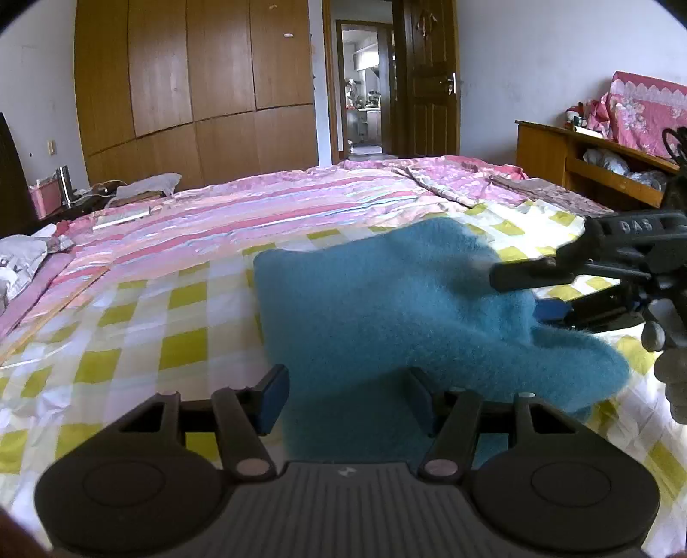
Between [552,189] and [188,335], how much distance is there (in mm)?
1060

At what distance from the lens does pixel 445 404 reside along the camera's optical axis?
0.319 ft

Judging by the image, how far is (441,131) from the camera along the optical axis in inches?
90.25

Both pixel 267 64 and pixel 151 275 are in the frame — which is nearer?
pixel 151 275

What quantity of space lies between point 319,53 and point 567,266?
2.67m

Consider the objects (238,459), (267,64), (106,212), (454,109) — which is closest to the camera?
(238,459)

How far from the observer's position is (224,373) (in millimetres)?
265

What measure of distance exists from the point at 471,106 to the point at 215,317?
8.137ft

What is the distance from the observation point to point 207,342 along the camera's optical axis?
0.30 metres

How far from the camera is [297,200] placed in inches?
28.90

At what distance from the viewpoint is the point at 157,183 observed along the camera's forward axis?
116.6cm

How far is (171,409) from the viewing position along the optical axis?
79 mm

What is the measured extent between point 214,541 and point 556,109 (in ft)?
7.39

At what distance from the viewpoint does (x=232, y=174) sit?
1941 millimetres

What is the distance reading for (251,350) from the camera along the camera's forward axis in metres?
0.29

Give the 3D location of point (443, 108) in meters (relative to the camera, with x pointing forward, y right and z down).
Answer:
(2.152, 0.777, -1.521)

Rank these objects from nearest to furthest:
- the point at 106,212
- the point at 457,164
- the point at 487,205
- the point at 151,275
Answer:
the point at 151,275
the point at 487,205
the point at 106,212
the point at 457,164

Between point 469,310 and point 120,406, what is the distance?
293mm

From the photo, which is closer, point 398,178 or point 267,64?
point 398,178

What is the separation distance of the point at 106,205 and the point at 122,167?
918 millimetres

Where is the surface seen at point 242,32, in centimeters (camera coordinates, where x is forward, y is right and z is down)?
(144.1, -66.5, -170.5)

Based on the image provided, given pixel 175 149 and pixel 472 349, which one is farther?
pixel 175 149

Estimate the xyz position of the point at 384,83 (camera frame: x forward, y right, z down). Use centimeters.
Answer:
(350.4, 49.3, -282.6)
